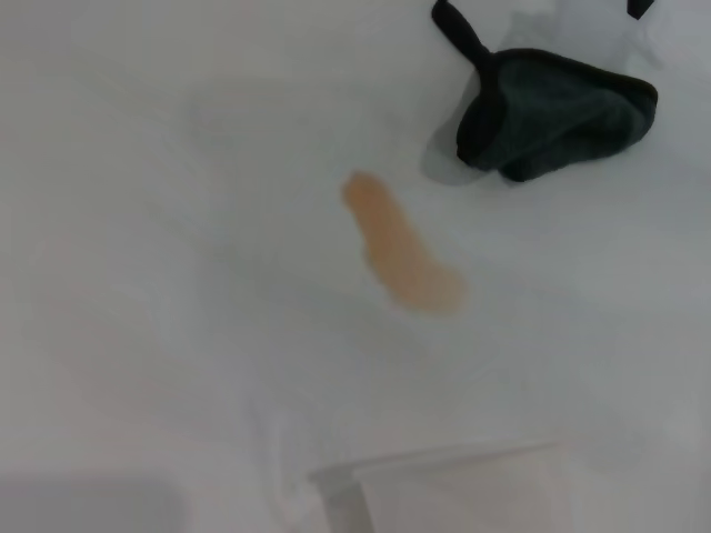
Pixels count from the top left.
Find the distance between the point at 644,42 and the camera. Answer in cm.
I'd estimate 42.2cm.
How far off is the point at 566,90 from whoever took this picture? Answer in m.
Estimated at 0.345m.
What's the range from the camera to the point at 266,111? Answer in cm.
The camera is 32.6cm from the point at 266,111.
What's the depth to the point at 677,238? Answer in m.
I'd say 0.356m.
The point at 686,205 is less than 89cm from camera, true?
yes
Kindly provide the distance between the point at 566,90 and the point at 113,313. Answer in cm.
Approximately 24.2cm.
